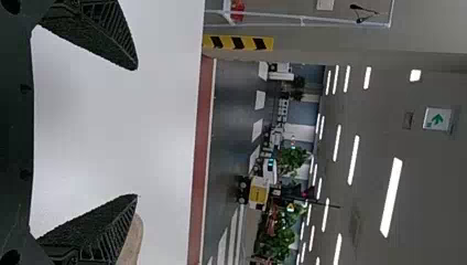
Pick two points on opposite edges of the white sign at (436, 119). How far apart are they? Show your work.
Actual size ~ 22.0 cm
Opposite edges: (436, 129), (438, 108)
Size in the image = sqrt((438 - 436)**2 + (129 - 108)**2) = 21 px
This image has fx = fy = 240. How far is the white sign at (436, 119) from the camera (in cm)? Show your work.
Depth = focal length * actual size / size in the image = 240 * 22.0 / 21 = 251.4 cm
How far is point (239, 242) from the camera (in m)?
6.410
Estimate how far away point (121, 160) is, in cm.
32.0
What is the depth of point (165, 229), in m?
0.468
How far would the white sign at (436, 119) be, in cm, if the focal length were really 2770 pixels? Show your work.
Depth = focal length * actual size / size in the image = 2770 * 22.0 / 21 = 2901.9 cm
